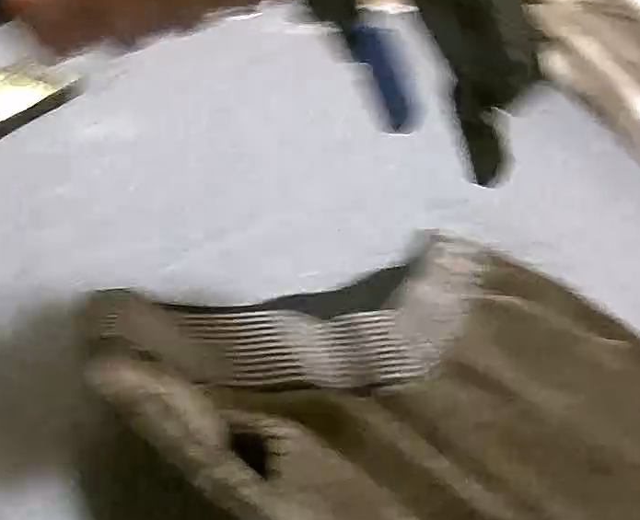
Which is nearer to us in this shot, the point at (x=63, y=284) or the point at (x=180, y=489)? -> the point at (x=180, y=489)
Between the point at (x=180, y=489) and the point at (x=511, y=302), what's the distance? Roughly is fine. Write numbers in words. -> two hundred fifty millimetres
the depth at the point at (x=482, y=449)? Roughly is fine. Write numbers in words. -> three hundred thirty-six millimetres
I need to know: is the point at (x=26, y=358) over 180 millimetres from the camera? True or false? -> true
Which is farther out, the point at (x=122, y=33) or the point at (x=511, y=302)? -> the point at (x=511, y=302)
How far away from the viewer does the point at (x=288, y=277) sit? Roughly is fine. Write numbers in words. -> four hundred forty-two millimetres
